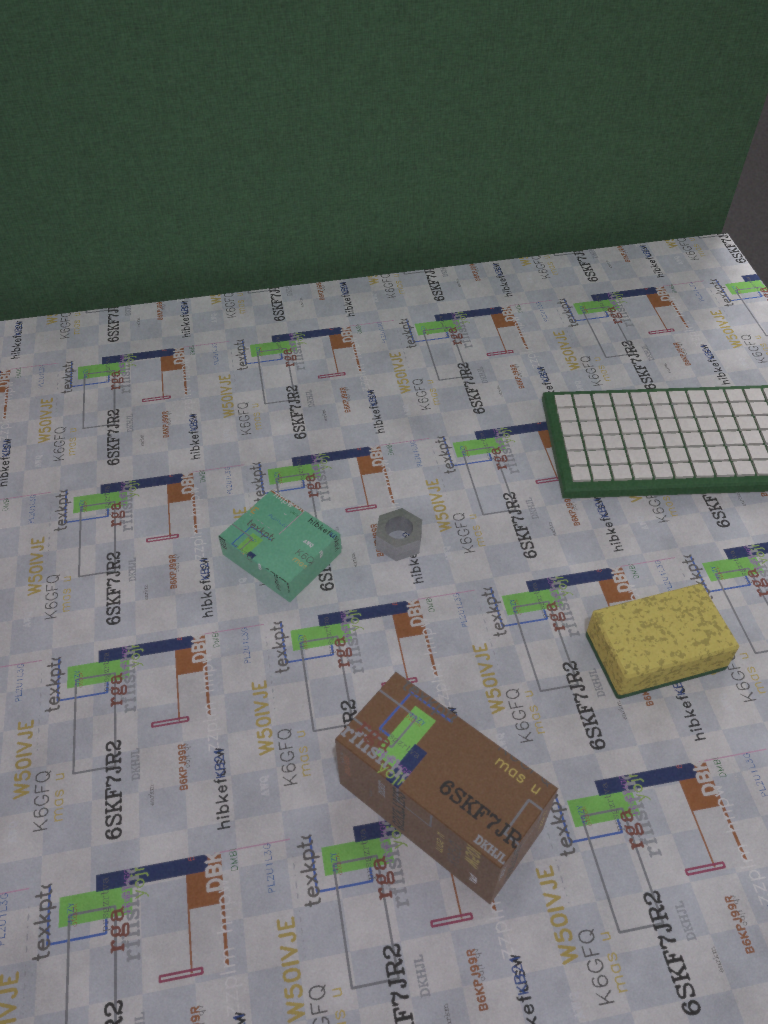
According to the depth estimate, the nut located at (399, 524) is 81 cm from the camera.
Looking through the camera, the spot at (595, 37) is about 90 cm away.
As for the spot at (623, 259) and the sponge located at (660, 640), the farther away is the spot at (623, 259).
